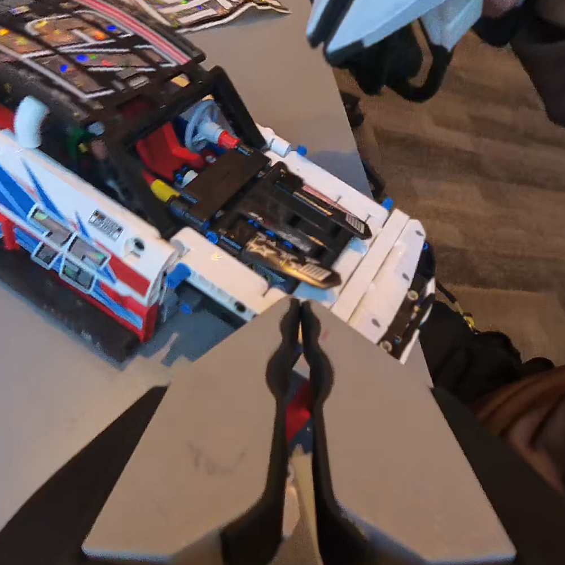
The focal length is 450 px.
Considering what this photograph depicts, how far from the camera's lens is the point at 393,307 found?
0.187m

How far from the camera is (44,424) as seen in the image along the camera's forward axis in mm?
164

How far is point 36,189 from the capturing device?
0.172 metres

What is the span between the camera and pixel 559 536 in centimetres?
6.0

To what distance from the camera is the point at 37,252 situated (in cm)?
18.7

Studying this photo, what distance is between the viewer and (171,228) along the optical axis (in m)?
0.176

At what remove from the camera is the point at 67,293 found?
188 millimetres

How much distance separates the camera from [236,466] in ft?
0.243
